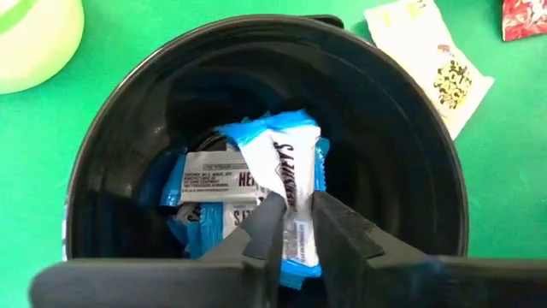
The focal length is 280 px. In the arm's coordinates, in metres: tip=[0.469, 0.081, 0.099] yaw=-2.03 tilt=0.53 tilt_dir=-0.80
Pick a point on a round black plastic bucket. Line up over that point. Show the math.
Round black plastic bucket: at (255, 64)
Going straight down, the gripper lands at: (262, 201)
Error right in the image ~ -0.018 m
Error up in the image ~ 0.064 m
Image right, in the arm's axes = (cos(yaw), sin(yaw)) = (cos(-2.03), sin(-2.03)) = (-0.443, -0.896)
Image up, in the arm's axes = (-sin(yaw), cos(yaw)) = (0.896, -0.443)
Move = error right * image right + error up * image up = -0.018 * (-0.443, -0.896) + 0.064 * (0.896, -0.443) = (0.065, -0.012) m
New position = tip + move = (0.469, 0.081) + (0.065, -0.012) = (0.534, 0.069) m
Length of the move = sqrt(0.065**2 + (-0.012)**2) = 0.066 m
Lined up before the move (within 0.02 m)? 0.066 >= 0.02, so no
